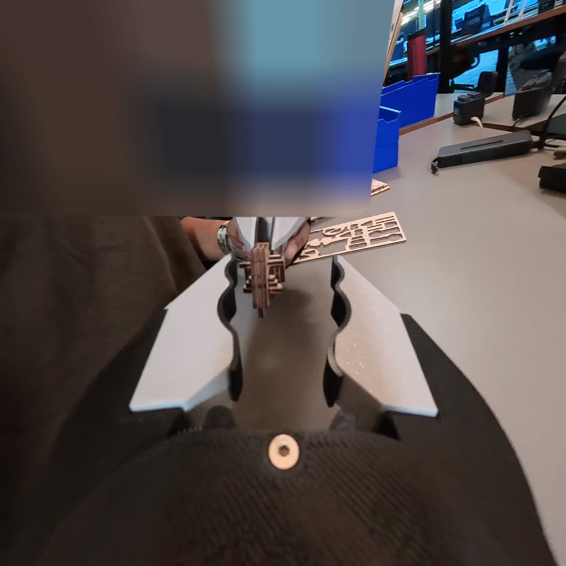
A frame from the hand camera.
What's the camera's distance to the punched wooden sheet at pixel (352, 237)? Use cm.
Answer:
38.0 cm
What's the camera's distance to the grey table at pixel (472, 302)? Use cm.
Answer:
22.8 cm
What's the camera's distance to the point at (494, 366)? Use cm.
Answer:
18.3 cm
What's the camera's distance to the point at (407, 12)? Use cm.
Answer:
441.3 cm
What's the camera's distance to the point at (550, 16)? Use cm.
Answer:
148.3 cm
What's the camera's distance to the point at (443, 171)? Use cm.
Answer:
45.0 cm
